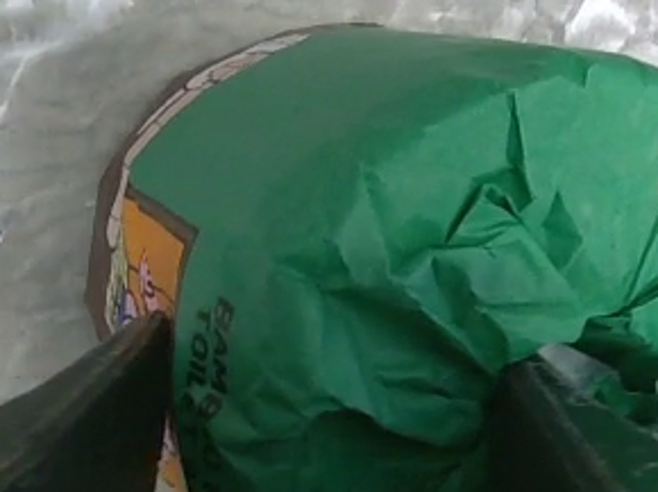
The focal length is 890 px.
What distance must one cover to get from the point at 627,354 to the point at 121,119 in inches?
4.97

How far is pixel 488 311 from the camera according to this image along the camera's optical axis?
0.110 metres

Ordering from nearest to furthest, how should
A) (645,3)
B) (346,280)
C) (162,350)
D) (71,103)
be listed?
(346,280) → (162,350) → (71,103) → (645,3)

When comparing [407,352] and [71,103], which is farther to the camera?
[71,103]

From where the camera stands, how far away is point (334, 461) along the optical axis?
0.110 meters

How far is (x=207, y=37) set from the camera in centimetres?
20.4

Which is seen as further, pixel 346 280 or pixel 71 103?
pixel 71 103

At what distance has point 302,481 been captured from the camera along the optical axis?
0.110 m

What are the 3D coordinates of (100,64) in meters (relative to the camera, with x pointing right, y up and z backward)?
(-0.050, 0.040, -0.196)

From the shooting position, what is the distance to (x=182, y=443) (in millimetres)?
127

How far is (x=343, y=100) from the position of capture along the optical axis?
0.411 feet

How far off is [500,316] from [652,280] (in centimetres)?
2.6

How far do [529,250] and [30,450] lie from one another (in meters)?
0.062

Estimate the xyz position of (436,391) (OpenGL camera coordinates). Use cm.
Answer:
(1.4, -1.8, -11.2)

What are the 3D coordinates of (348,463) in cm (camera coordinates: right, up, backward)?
(0.2, -2.7, -11.1)

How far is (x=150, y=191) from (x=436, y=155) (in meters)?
0.062

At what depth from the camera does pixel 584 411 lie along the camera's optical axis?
4.05 inches

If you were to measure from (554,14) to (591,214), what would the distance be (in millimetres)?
144

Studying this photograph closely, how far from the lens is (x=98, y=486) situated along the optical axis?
10.9cm

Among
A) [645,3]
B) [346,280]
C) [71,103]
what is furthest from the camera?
[645,3]

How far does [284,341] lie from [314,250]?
0.012 meters

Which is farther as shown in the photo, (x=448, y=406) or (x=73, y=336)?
(x=73, y=336)

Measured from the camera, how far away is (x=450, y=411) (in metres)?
0.113
